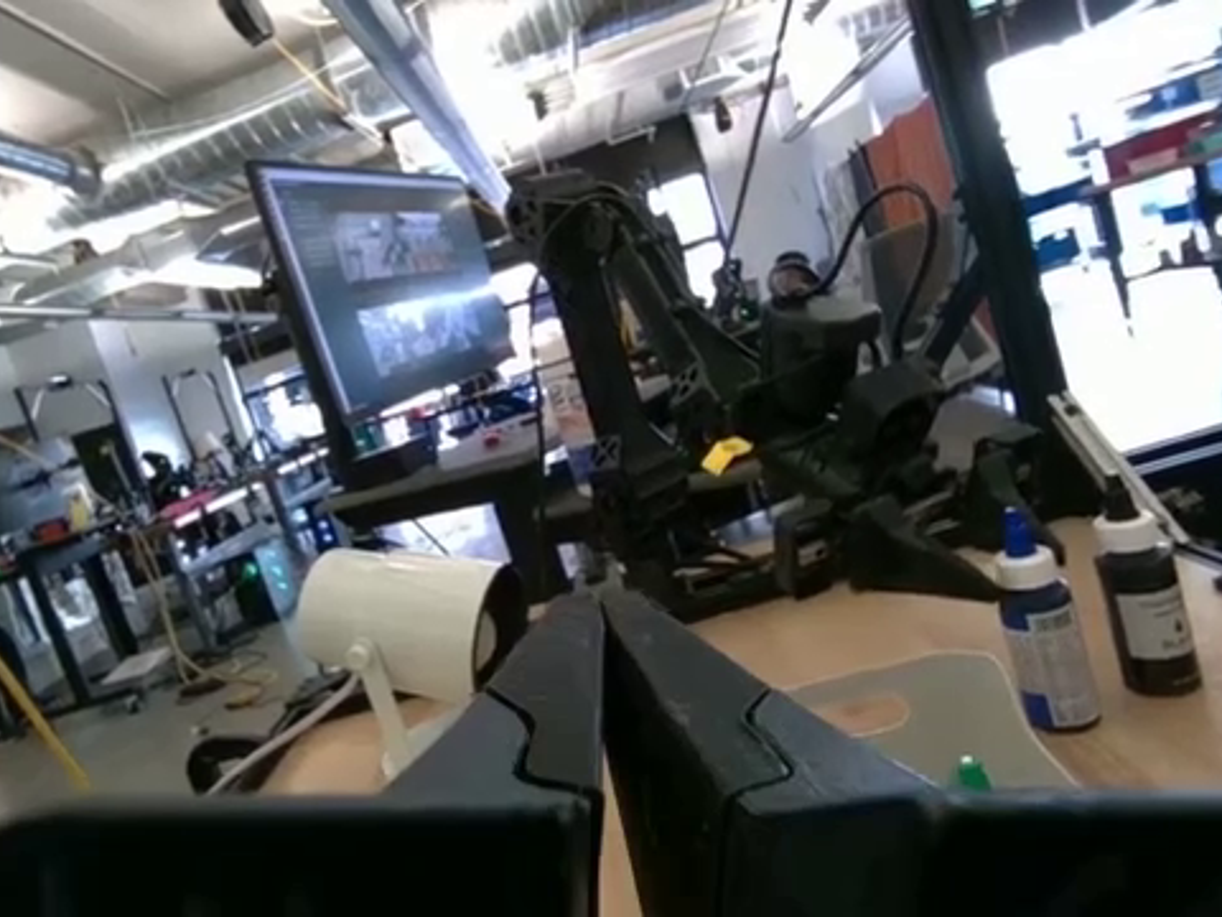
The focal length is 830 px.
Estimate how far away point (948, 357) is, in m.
0.73
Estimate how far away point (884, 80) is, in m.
4.47
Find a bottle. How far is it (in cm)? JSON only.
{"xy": [1034, 607], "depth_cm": 43.1}
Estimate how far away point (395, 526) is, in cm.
146.3
